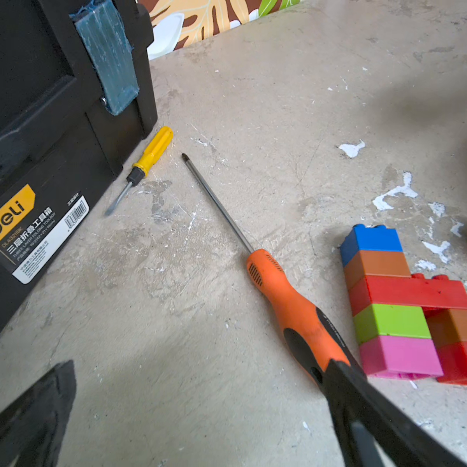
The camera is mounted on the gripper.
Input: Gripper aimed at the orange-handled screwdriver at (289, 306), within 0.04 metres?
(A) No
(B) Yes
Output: A
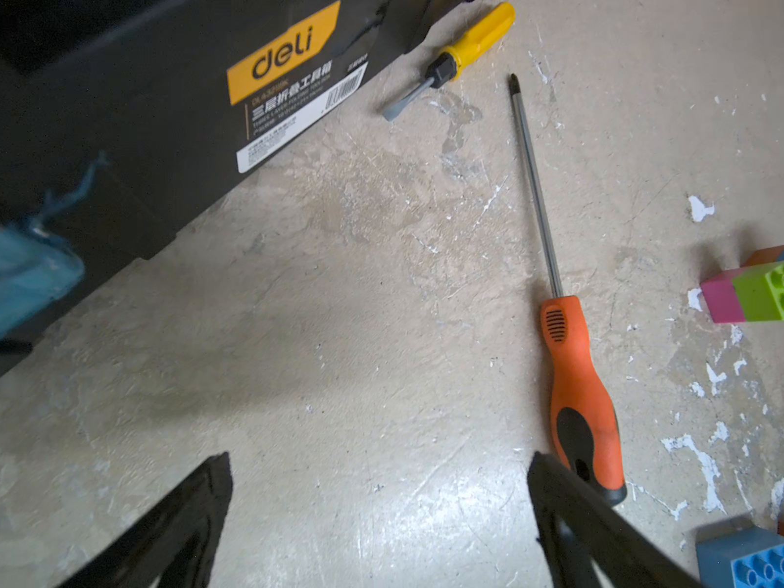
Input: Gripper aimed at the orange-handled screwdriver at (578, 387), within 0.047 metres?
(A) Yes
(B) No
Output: B
